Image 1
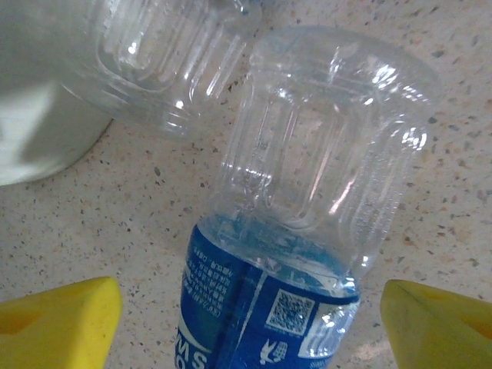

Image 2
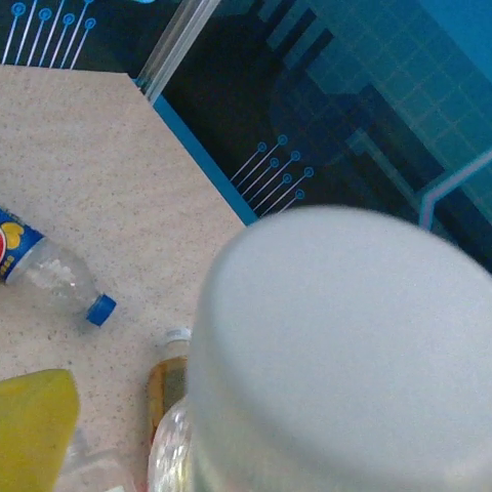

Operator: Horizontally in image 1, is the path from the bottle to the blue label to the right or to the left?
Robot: Left.
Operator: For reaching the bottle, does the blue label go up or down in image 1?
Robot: Up.
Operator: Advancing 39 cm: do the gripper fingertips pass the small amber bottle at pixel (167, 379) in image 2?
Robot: Yes.
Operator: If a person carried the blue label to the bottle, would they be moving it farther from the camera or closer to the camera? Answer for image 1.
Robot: Farther.
